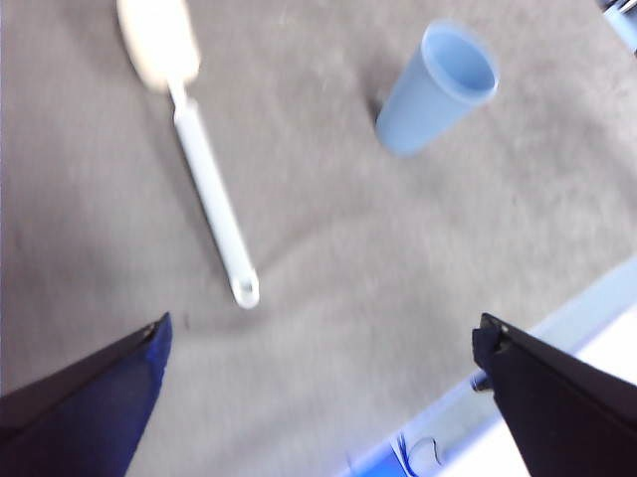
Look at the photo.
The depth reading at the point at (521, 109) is 61 cm.
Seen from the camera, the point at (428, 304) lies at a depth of 43 cm.
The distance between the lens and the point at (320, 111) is 47 cm.
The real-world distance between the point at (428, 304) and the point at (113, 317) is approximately 27 cm.
